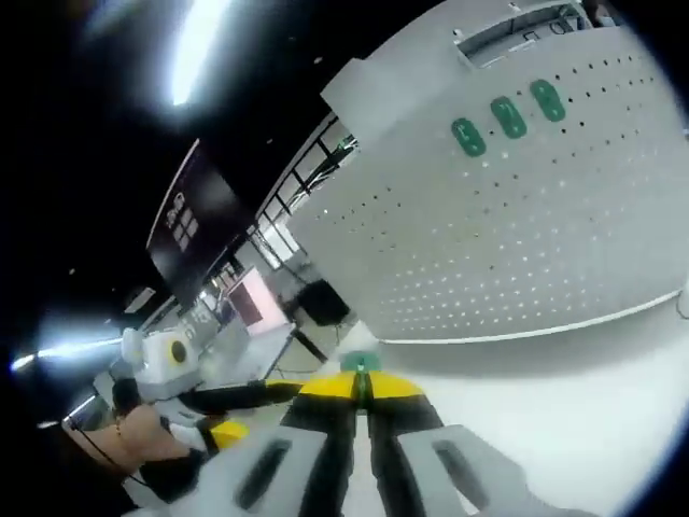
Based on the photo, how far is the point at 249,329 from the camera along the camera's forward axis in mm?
875

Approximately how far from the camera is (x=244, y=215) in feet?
1.80

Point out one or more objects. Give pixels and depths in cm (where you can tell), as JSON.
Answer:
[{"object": "worktop", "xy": [560, 388]}, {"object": "plate", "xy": [517, 237], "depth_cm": 22.4}, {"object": "hook", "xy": [359, 362]}]

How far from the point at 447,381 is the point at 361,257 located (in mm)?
269

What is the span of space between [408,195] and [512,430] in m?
0.34

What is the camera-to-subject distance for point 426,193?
0.861 ft

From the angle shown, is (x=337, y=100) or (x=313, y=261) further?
(x=337, y=100)

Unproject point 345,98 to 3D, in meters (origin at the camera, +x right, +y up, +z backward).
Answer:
(-0.170, 2.141, -2.379)

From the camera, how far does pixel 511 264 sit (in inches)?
9.76

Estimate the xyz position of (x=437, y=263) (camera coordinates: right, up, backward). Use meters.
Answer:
(0.115, 0.001, -0.317)

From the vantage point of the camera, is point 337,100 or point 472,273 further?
point 337,100

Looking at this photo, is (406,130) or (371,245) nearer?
(406,130)

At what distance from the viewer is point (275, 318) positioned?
746 mm

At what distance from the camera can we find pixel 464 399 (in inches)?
11.14

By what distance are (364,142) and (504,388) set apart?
2.96 m

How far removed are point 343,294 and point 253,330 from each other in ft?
1.89

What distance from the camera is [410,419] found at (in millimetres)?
65

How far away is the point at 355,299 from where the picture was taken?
49.8cm
